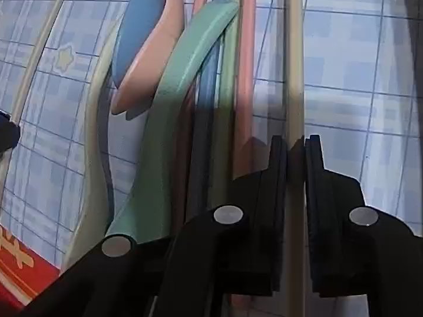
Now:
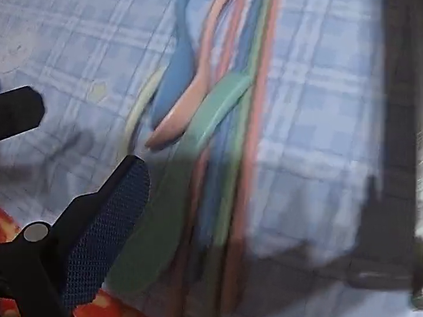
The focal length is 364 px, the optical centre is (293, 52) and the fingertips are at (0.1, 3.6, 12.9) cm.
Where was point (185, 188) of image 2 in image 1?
[166, 153]
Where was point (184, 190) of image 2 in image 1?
[166, 156]
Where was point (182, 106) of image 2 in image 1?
[149, 52]
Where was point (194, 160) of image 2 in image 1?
[173, 119]
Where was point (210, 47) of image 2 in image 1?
out of view
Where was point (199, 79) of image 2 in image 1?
[169, 17]
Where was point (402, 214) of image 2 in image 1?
out of view
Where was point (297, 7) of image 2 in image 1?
out of view
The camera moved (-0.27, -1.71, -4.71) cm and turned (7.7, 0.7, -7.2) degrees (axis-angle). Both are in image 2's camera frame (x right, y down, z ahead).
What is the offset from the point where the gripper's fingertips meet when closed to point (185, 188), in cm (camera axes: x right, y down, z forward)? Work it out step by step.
Same point in image 1: (166, 153)
Lens distortion: significant, but it mostly cancels in the depth
With the camera's turn undone = (166, 153) rotated by (-7.7, -0.7, 7.2) degrees = (140, 190)
Shift in x = 140 - 185 = -45 px
Pixels from centre = 140 - 293 = -153 px
Depth = (focal length * move right - pixels from centre * move ahead) / shift = (364 * (-0.27) - (-153) * (-4.71)) / (-45) = (-98.28 - 720.63) / (-45) = -818.91 / (-45) = 18.2 cm
Right of the camera ≈ -5.9 cm
Down from the camera ≈ 7.4 cm
Offset = (right, down, depth) - fingertips = (-5.9, 7.4, 18.2) - (0.1, 3.6, 12.9) = (-6.0, 3.8, 5.3) cm
Would the fingertips close on that exact spot? no
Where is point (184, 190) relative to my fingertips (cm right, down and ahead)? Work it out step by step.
Same point in image 1: (166, 156)
Lens distortion: significant, but it mostly cancels in the depth
With the camera's turn undone = (166, 156) rotated by (-7.7, -0.7, 7.2) degrees = (139, 194)
Shift in x = 139 - 184 = -45 px
Pixels from centre = 139 - 293 = -154 px
Depth = (focal length * move right - pixels from centre * move ahead) / shift = (364 * (-0.27) - (-154) * (-4.71)) / (-45) = (-98.28 - 725.34) / (-45) = -823.62 / (-45) = 18.3 cm
Right of the camera ≈ -6.0 cm
Down from the camera ≈ 7.6 cm
Offset = (right, down, depth) - fingertips = (-6.0, 7.6, 18.3) - (0.1, 3.6, 12.9) = (-6.1, 4.0, 5.4) cm
Would the fingertips close on that exact spot? no
